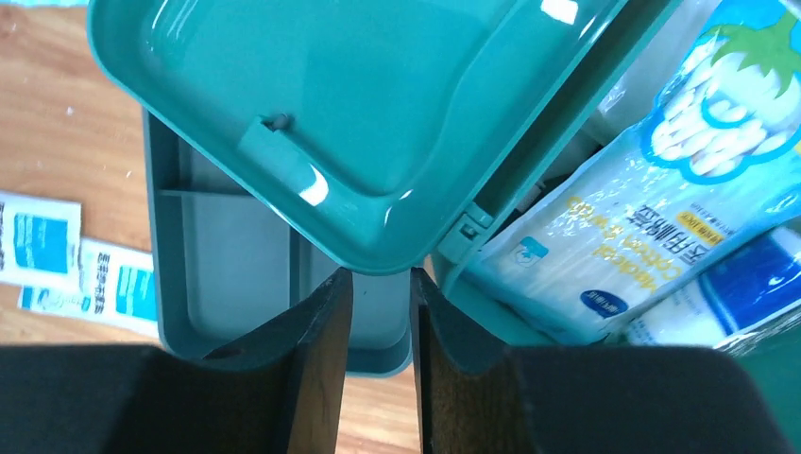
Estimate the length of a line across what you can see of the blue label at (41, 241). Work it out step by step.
Physical size: about 3.4 cm
Endpoints: (41, 217), (41, 270)
Size in the image = 270 - 217 = 53 px
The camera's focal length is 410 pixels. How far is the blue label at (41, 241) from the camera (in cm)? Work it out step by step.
Distance from the camera = focal length * physical size / size in the image = 410 * 3.4 / 53 = 26.3 cm
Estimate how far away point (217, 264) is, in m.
0.260
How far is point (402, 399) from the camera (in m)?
0.286
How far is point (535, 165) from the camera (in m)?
0.135
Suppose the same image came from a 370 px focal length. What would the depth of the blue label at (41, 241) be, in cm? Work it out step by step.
Distance from the camera = focal length * physical size / size in the image = 370 * 3.4 / 53 = 23.7 cm
